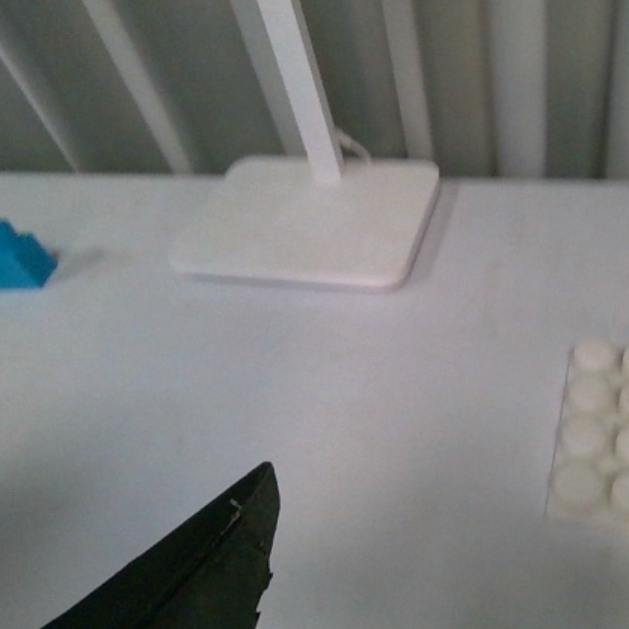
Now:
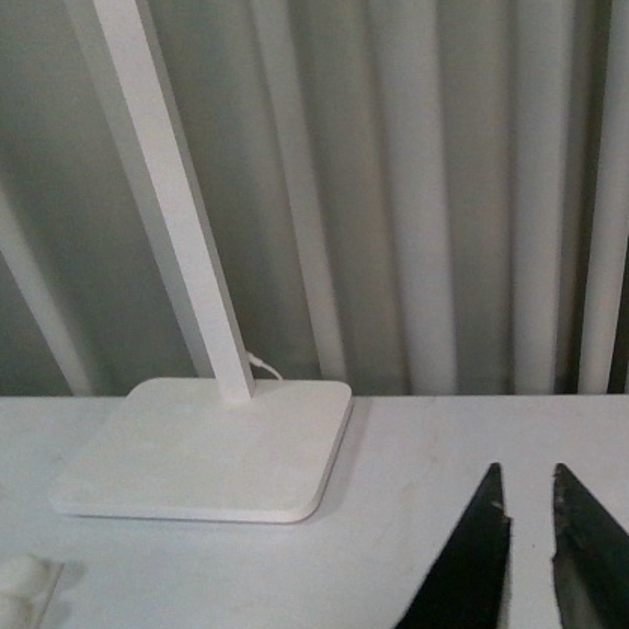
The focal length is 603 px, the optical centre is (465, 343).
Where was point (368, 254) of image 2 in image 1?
[459, 21]
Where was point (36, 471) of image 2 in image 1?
[154, 238]
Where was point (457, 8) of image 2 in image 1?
out of view
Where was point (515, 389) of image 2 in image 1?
[605, 180]
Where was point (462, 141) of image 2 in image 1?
out of view
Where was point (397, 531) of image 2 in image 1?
[483, 301]
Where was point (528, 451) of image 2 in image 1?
[617, 234]
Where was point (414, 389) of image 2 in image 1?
[501, 172]
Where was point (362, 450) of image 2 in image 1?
[450, 229]
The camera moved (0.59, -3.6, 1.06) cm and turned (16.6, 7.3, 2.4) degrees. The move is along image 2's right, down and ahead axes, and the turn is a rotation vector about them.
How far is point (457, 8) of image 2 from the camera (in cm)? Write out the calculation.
Match in image 1: out of view, so can't triangulate
Depth ~ 44.7 cm
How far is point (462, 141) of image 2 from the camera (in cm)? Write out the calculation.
Match in image 1: out of view, so can't triangulate
Depth ~ 50.2 cm
